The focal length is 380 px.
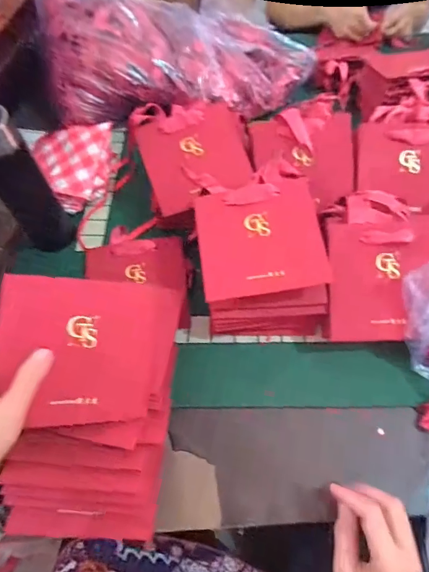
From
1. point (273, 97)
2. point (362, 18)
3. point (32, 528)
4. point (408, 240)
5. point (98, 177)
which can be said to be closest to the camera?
point (32, 528)

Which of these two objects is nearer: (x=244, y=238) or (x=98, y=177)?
(x=244, y=238)

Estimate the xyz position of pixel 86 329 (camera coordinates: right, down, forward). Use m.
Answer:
(-0.123, 0.042, 0.370)

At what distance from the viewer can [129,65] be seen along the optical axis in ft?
1.997

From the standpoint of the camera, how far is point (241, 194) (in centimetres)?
45.8

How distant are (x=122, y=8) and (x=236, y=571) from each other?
83.5 cm

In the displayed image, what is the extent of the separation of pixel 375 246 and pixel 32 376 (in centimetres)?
38.7

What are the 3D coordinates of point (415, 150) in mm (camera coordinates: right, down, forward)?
(280, -189, 511)

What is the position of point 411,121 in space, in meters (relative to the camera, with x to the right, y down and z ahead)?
(0.273, -0.228, 0.507)

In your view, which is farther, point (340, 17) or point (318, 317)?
point (340, 17)

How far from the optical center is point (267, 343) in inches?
19.51

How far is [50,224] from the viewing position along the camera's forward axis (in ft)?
1.832

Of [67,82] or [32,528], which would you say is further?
[67,82]

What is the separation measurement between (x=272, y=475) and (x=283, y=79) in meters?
0.658

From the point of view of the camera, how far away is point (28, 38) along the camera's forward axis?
25.18 inches

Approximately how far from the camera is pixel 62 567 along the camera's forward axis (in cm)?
45.2

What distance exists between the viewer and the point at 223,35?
67.2 cm

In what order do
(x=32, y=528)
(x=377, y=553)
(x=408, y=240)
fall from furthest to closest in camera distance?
(x=408, y=240), (x=32, y=528), (x=377, y=553)

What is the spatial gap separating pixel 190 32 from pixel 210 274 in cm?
53.4

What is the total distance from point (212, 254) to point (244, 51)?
470 millimetres

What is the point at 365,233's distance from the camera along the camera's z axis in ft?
1.441

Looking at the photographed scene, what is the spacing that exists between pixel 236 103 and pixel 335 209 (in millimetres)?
318

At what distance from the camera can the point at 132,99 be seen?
643 mm
